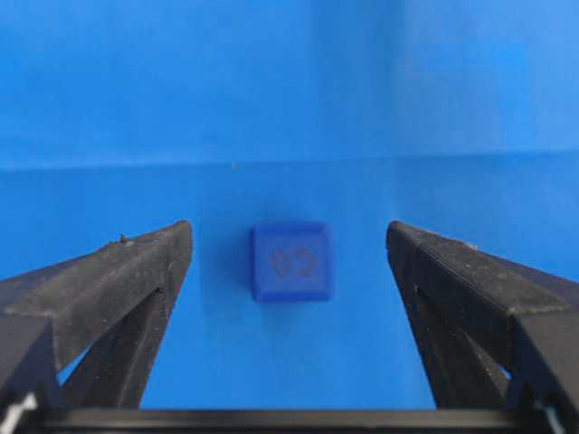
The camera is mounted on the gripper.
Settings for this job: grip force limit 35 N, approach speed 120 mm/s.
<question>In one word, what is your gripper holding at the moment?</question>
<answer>Nothing</answer>
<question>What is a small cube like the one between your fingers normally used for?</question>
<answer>Stacking, building or play</answer>
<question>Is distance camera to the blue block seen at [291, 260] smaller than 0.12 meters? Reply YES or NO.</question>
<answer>NO.</answer>
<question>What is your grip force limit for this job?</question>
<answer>My grip force limit for this job is 35 N.</answer>
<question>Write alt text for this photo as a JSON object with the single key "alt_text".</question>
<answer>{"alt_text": "A small dark blue block on a creased bright blue surface, between the two open black fingers of a gripper."}</answer>
